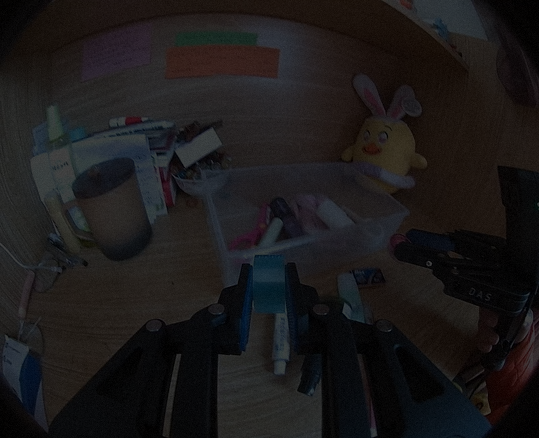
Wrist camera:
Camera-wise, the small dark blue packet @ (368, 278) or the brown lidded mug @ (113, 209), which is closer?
It looks like the brown lidded mug is nearer.
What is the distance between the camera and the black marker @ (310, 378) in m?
0.123 meters from the camera.
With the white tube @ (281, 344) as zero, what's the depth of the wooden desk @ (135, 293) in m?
0.032 meters more distance.
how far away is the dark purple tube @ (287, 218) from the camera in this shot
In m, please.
It's roughly 0.288 meters from the lens.
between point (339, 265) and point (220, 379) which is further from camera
It would be point (339, 265).
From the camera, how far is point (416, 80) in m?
The depth is 0.315 meters.
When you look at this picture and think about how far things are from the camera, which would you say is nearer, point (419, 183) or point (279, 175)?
That's point (279, 175).
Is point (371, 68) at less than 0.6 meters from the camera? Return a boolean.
true
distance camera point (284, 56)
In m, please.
Estimated at 0.308 meters.
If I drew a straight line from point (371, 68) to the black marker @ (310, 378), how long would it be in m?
roughly 0.575 meters
